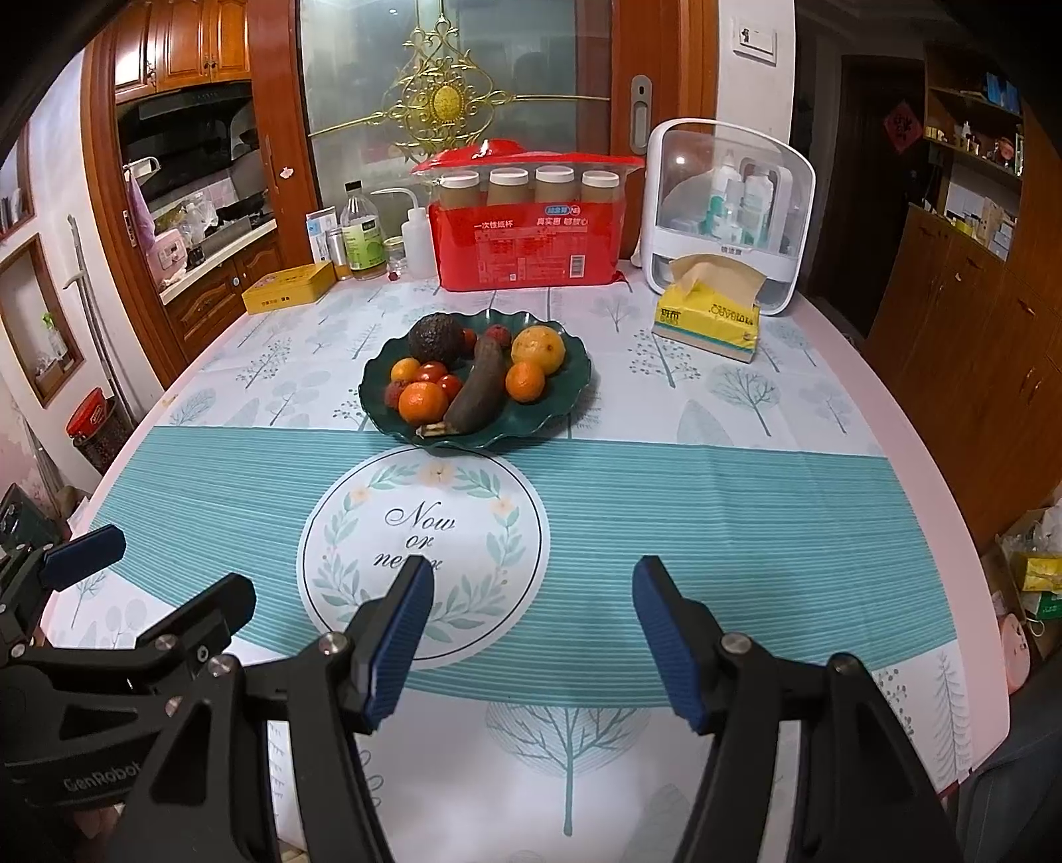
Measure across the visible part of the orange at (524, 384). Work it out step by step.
Physical size ≈ 4.0 cm
Endpoints: (522, 403), (528, 362)
Size in pixels = √((528 − 522)² + (403 − 362)²) = 41 px
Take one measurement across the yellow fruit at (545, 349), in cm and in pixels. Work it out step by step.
Physical size ≈ 5.3 cm
Endpoints: (515, 338), (564, 357)
Size in pixels = √((564 − 515)² + (357 − 338)²) = 53 px
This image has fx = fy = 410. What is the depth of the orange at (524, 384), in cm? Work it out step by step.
Depth = focal length × physical size / size in pixels = 410 × 4.0 / 41 = 40.0 cm
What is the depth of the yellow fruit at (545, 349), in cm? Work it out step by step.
Depth = focal length × physical size / size in pixels = 410 × 5.3 / 53 = 41.0 cm
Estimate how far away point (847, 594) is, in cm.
24.0
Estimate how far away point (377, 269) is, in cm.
66.8
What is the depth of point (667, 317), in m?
0.47
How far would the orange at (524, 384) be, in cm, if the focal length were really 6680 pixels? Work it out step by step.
Depth = focal length × physical size / size in pixels = 6680 × 4.0 / 41 = 651.7 cm
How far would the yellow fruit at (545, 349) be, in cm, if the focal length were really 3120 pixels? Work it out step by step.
Depth = focal length × physical size / size in pixels = 3120 × 5.3 / 53 = 312.0 cm
